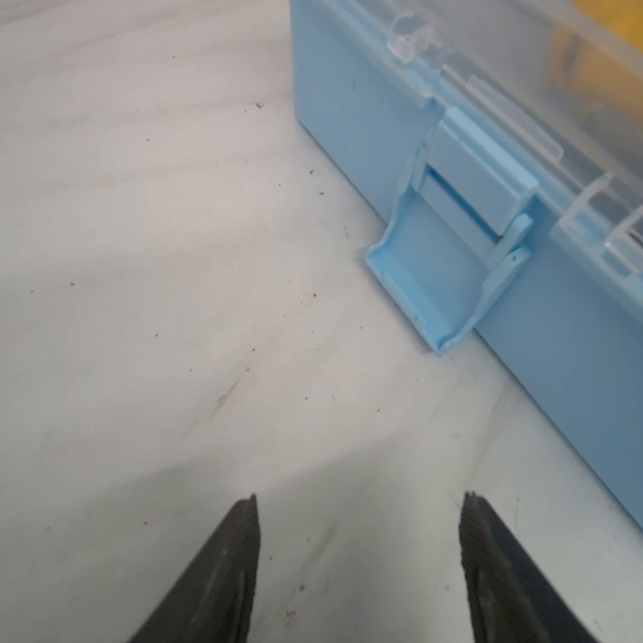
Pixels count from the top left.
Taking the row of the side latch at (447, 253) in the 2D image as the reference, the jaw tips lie below it.
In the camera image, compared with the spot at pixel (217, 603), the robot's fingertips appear higher.
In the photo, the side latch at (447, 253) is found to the right of the gripper.
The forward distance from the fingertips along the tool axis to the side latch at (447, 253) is 3 in.
